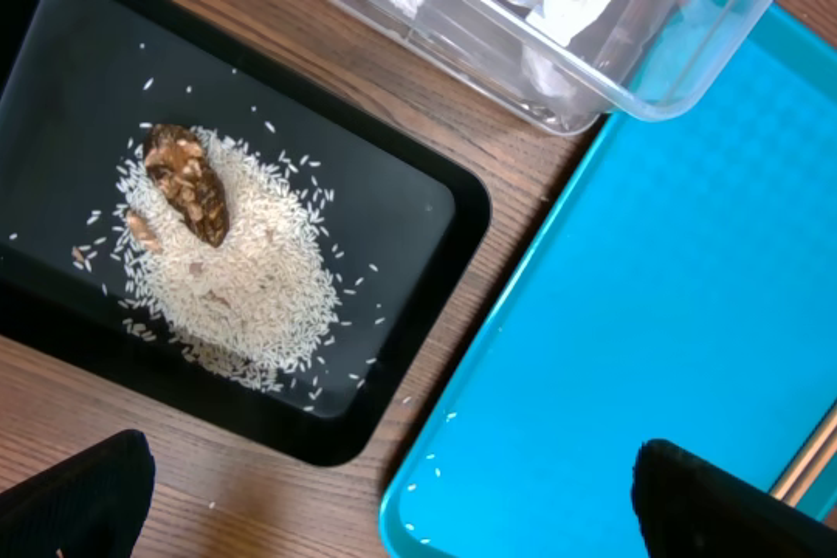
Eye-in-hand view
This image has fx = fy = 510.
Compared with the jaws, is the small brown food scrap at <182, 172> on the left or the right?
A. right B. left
B
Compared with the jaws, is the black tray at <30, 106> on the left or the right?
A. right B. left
B
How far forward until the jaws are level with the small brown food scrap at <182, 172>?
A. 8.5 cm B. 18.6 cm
B
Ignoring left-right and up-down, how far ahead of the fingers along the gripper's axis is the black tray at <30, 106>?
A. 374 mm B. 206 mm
B
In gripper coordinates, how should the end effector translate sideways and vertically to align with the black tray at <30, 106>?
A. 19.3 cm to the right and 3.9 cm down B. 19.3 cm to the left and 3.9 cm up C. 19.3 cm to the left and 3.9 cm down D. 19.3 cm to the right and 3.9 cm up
B
